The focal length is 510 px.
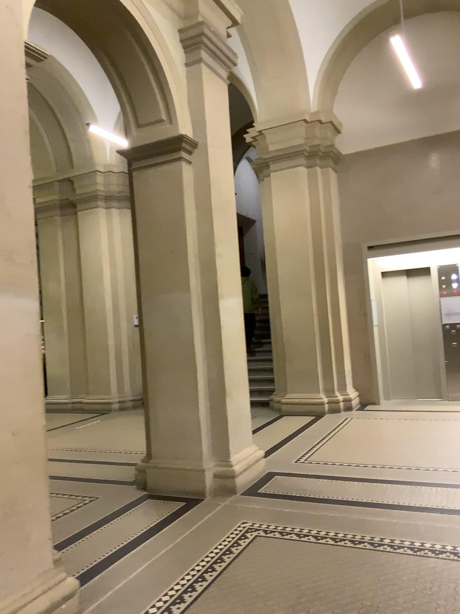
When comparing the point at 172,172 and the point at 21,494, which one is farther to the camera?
the point at 172,172

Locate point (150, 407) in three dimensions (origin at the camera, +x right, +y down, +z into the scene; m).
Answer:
(-0.72, 0.99, 4.68)

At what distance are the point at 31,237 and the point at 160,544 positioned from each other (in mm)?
2242

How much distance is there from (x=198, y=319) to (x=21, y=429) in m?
2.34

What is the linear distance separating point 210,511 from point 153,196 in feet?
9.04

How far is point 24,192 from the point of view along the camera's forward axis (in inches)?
106

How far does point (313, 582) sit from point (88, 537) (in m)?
1.70

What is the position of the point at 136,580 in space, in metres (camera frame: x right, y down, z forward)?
(-0.55, 1.67, 3.03)

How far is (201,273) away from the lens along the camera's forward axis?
4.74 metres

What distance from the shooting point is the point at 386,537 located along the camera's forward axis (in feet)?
11.0

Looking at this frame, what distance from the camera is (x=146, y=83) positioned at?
453cm

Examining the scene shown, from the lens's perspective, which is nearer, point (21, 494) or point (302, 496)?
point (21, 494)

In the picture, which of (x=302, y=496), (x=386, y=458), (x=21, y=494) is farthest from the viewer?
(x=386, y=458)

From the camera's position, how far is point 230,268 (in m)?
4.98

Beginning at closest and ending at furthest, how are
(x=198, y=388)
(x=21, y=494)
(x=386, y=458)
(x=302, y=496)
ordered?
1. (x=21, y=494)
2. (x=302, y=496)
3. (x=198, y=388)
4. (x=386, y=458)

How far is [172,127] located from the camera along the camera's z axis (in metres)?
4.63

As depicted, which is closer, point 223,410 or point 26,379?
point 26,379

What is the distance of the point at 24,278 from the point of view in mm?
2631

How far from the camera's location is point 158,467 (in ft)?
15.2

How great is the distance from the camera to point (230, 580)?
2.94m

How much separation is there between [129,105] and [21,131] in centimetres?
221

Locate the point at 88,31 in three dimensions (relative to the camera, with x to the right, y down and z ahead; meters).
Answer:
(-1.20, -2.30, 4.34)

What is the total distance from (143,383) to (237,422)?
0.95 meters
